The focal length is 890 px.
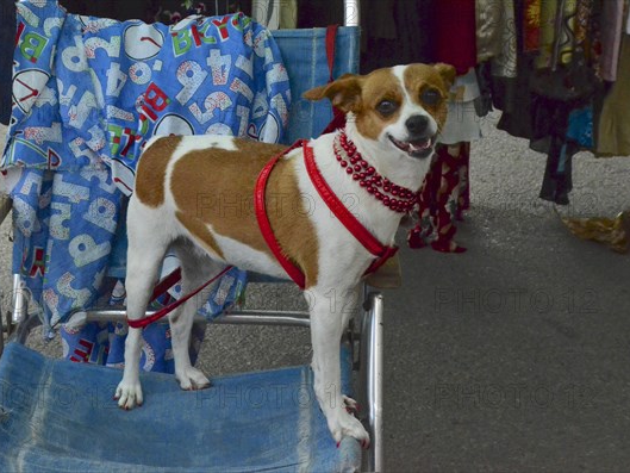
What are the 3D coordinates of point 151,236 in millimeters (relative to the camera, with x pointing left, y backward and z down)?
(261, -1422, 0)

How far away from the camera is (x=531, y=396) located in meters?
2.23

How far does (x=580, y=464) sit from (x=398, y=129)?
43.8 inches

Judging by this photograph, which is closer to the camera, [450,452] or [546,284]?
[450,452]

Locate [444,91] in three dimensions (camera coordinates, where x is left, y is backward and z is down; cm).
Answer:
(-18, -126, -21)

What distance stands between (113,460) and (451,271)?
169cm

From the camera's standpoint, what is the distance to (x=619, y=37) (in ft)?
8.29

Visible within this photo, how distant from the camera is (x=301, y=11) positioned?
7.14 feet

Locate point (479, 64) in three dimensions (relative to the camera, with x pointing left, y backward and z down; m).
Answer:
(-0.47, -2.53, -0.49)

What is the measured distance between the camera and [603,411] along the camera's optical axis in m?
2.17

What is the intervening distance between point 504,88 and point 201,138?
55.3 inches

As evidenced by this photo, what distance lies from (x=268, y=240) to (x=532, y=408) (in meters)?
1.13

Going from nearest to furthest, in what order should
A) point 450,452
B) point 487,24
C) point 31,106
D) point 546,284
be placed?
1. point 31,106
2. point 450,452
3. point 487,24
4. point 546,284

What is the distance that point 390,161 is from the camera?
4.11 feet

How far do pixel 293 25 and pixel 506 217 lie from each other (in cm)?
144

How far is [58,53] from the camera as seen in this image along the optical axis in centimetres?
160

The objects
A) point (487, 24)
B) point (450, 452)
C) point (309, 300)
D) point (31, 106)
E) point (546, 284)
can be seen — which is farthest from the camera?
point (546, 284)

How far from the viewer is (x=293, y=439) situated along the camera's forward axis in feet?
4.56

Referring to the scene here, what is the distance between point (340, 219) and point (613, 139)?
173 centimetres

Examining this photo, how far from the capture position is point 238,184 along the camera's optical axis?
53.0 inches

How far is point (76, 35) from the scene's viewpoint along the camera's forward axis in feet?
5.30

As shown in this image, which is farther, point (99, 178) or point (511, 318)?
point (511, 318)

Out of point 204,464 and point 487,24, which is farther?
point 487,24
